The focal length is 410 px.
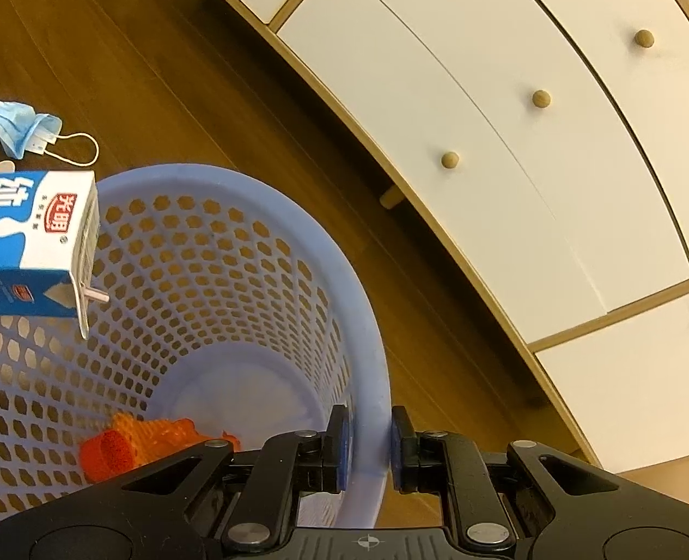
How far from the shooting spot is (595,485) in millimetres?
63

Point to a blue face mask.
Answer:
(14,123)

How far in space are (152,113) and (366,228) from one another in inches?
14.17

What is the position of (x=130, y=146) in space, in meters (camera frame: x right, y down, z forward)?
(-0.257, -0.165, 0.425)

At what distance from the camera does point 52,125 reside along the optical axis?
348 mm

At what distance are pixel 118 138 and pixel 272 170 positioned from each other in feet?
0.72

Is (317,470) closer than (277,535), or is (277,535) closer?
(277,535)

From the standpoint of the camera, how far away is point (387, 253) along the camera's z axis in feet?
2.06

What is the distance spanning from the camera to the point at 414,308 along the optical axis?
2.008 ft

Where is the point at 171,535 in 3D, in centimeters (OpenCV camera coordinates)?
(-2.8, 3.9, 5.1)

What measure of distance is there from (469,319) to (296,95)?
0.51 metres

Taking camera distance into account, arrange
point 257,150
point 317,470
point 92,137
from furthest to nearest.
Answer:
point 257,150 > point 92,137 > point 317,470

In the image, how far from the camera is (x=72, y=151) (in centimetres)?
37.3

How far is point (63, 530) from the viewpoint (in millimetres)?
46

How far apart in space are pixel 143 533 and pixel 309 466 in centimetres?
4.5

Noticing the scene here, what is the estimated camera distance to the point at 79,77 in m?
0.41

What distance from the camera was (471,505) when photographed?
61 mm

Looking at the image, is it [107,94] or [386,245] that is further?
[386,245]
